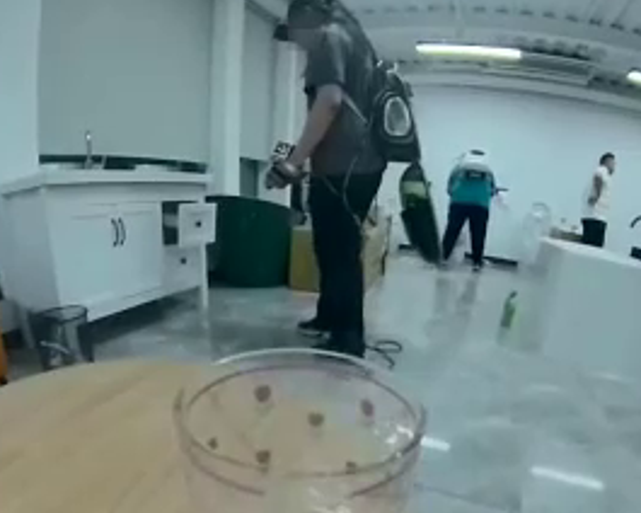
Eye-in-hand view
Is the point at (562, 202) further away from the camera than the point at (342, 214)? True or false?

True.

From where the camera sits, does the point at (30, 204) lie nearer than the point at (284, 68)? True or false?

True.

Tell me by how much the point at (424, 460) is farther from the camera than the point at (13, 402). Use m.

It's 0.57 meters deeper.

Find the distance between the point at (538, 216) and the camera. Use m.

The camera is 4.82 meters from the point at (538, 216).

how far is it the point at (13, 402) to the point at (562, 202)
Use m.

That's roughly 5.76 meters.

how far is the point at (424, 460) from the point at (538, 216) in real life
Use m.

It's about 4.93 meters.

